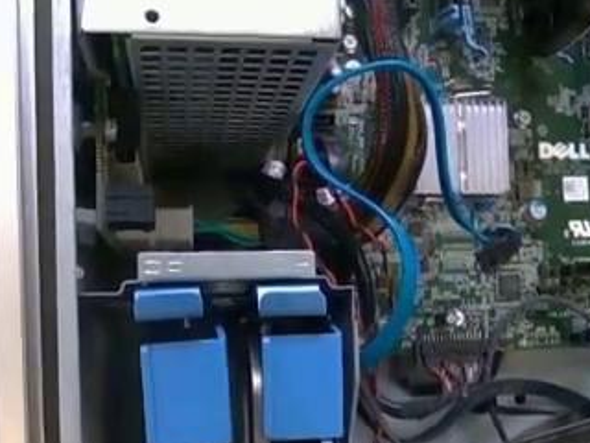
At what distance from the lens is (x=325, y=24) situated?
185 millimetres

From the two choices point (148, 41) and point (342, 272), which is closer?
point (148, 41)

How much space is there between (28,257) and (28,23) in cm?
10.6

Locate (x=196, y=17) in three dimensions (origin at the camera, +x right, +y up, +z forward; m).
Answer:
(-0.023, 0.048, 0.180)

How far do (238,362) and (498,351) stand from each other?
7.38 inches

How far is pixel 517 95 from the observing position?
0.348 meters

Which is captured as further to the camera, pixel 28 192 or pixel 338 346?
pixel 28 192

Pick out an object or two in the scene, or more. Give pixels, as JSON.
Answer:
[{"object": "blue cable", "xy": [404, 257]}]

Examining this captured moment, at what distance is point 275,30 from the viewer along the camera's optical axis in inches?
7.21

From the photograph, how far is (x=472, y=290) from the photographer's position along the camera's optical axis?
33.2 centimetres

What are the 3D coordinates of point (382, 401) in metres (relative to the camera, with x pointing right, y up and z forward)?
(0.039, -0.080, 0.319)

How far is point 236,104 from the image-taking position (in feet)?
0.769

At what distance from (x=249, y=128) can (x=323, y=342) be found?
10.2cm

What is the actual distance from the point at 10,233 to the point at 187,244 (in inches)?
5.04

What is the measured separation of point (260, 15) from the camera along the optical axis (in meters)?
0.183

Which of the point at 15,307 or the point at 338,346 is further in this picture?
the point at 15,307

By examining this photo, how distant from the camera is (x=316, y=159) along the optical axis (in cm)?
23.0

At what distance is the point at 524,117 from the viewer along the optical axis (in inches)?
13.66
